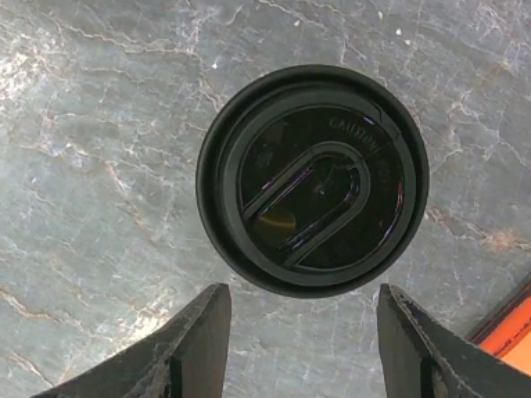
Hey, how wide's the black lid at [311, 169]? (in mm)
86mm
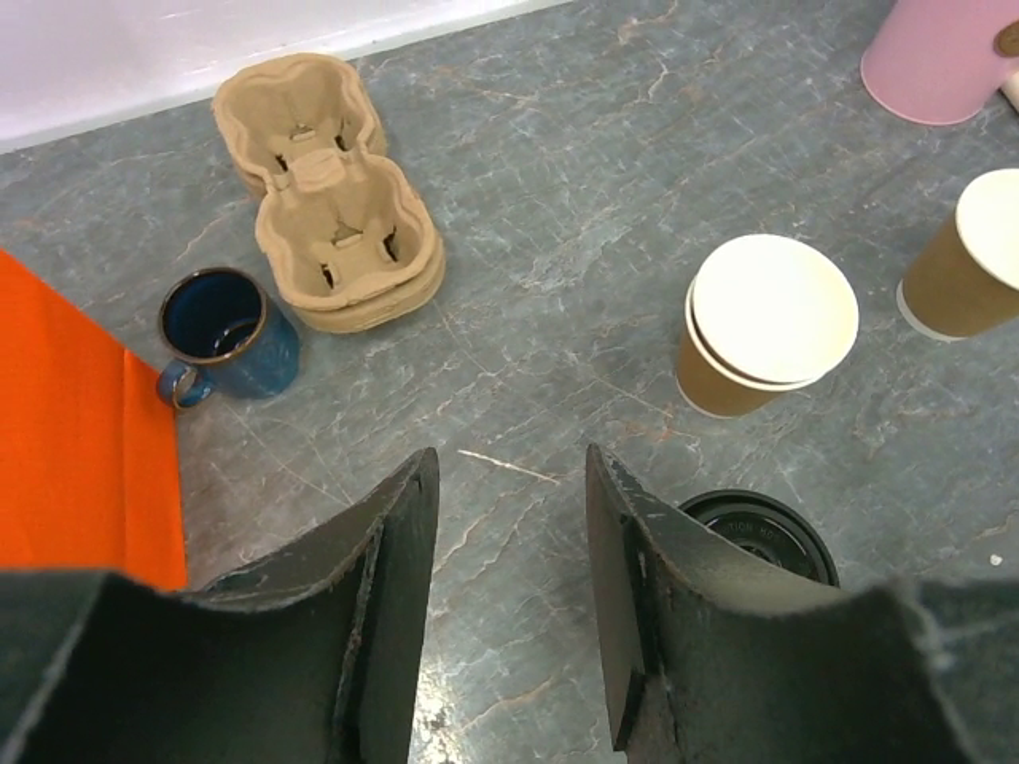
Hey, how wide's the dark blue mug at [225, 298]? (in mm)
79mm
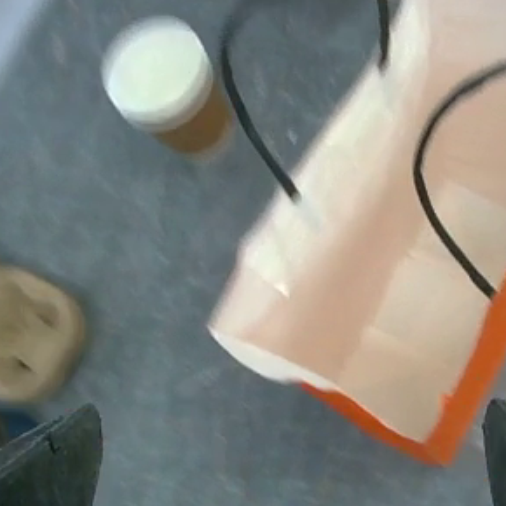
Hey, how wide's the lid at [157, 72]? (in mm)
87mm
